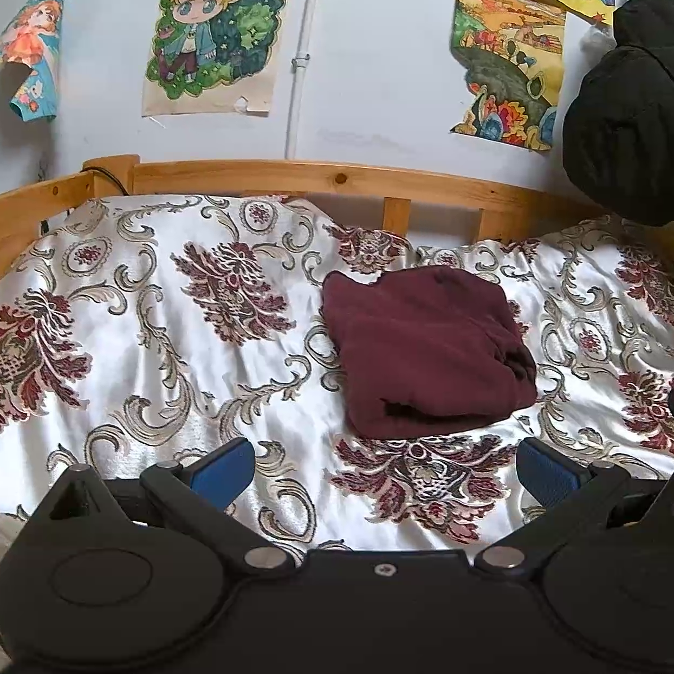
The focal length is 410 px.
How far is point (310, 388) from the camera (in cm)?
40.8
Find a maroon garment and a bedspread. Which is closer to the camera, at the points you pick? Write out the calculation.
Maroon garment: at (433, 357), depth ≈ 39.5 cm
Bedspread: at (159, 328), depth ≈ 35.6 cm
Depths: 35.6 < 39.5
Closer: bedspread
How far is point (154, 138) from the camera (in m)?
0.60
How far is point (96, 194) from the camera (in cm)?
54.5
